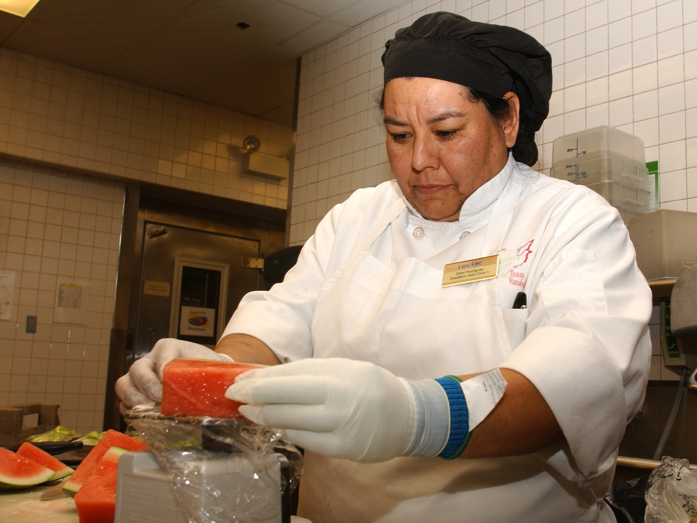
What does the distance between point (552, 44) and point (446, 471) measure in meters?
2.47

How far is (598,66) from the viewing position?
286cm

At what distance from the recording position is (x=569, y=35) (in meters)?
3.00

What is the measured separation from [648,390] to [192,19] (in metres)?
3.27

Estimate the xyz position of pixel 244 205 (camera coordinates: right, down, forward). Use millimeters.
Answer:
(-863, -469, 5557)

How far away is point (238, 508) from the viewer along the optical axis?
32.1 inches

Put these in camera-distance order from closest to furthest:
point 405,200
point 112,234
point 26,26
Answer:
point 405,200 → point 26,26 → point 112,234

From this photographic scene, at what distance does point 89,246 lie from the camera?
4966 mm

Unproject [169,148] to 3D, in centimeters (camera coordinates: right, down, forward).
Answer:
(-139, -87, 521)

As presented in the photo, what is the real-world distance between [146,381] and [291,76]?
13.4ft

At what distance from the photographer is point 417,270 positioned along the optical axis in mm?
1428

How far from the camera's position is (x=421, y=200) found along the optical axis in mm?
1489

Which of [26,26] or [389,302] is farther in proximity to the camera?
[26,26]

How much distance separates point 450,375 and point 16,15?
3940 millimetres

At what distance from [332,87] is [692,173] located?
2411mm

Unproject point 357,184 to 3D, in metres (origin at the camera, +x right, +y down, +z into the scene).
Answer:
(0.06, -0.46, 3.99)

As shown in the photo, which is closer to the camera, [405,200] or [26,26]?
[405,200]

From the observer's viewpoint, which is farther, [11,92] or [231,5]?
[11,92]

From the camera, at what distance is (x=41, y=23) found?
4248 mm

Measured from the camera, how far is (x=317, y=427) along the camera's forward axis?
2.60 feet

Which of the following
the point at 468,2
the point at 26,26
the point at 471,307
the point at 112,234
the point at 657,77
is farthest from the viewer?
the point at 112,234

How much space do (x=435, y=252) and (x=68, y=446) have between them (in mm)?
1393

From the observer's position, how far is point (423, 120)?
141 cm
